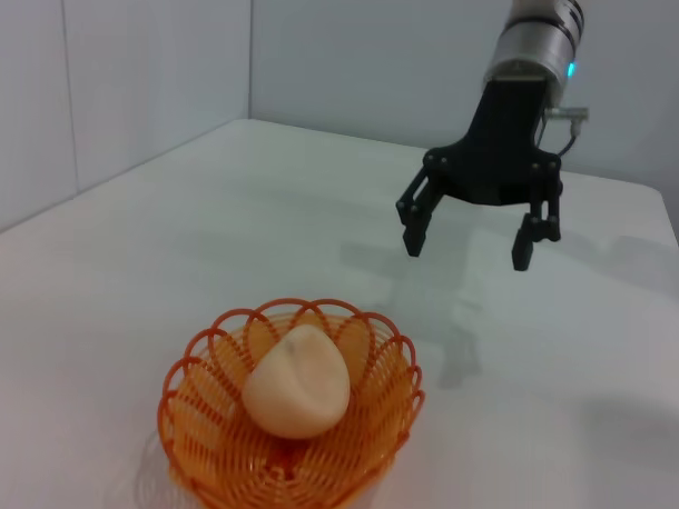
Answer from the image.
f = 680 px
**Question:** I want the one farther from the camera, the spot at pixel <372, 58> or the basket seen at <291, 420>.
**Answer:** Farther: the spot at pixel <372, 58>

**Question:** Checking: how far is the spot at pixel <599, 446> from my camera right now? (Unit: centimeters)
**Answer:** I'd say 41.6 centimeters.

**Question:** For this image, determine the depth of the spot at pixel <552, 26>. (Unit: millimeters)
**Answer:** That's 480 millimeters.

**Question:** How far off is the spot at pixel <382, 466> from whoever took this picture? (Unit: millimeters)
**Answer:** The spot at pixel <382, 466> sits about 331 millimeters away.

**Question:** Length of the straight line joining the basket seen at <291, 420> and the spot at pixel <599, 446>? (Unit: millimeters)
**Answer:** approx 194 millimeters

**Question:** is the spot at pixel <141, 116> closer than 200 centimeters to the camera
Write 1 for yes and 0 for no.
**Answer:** 1

